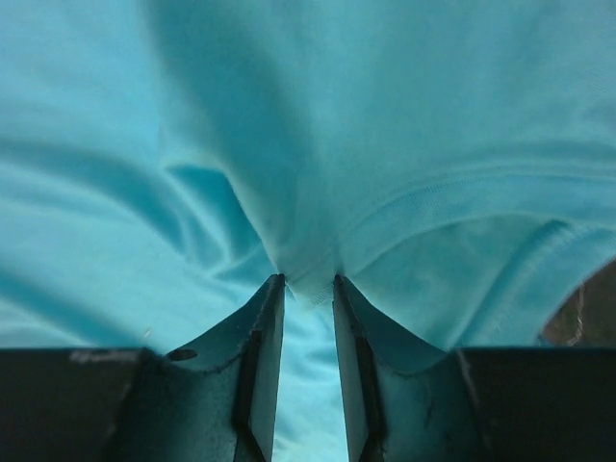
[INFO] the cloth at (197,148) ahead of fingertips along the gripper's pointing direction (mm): 33
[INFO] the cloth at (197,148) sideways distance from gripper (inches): left 1.6
